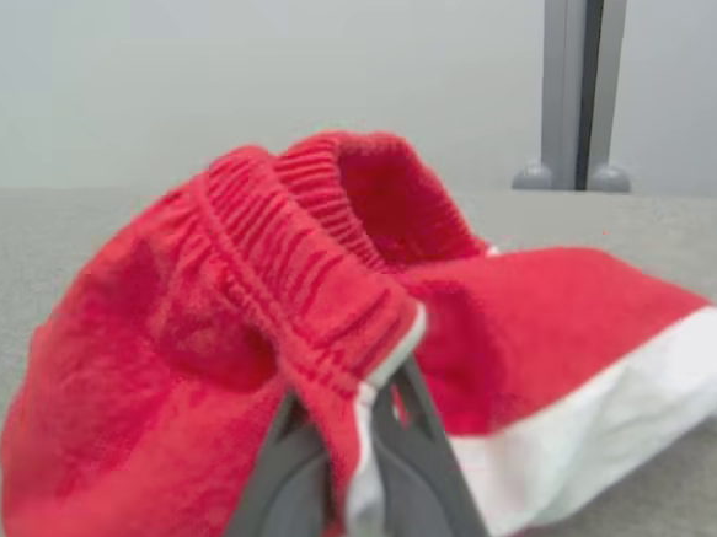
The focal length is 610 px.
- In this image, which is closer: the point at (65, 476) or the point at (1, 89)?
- the point at (65, 476)
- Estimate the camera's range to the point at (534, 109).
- about 58.0 cm
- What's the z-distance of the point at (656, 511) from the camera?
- about 15.1 cm
